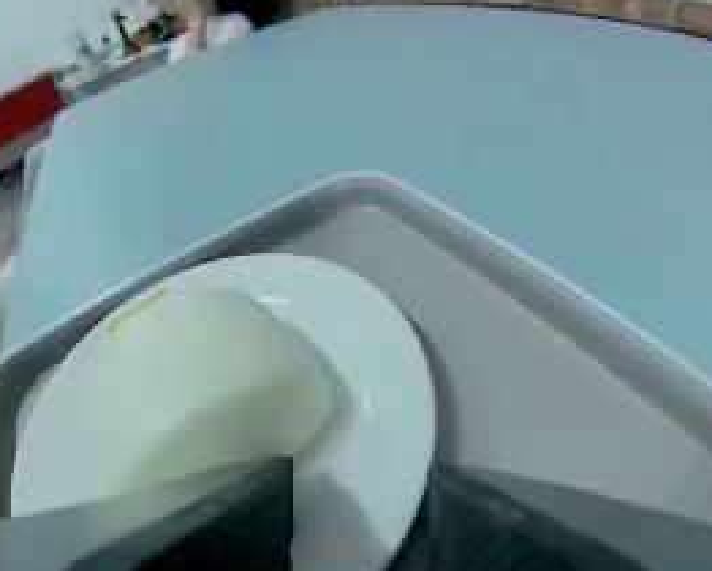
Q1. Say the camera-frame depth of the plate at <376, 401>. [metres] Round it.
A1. around 0.13 metres

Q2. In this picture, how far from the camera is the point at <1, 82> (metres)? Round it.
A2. around 2.78 metres

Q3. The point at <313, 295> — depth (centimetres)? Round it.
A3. around 15 centimetres

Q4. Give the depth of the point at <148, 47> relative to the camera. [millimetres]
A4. around 1469 millimetres

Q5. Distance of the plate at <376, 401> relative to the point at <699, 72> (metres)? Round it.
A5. around 0.48 metres

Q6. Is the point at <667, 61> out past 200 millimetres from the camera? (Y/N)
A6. Y

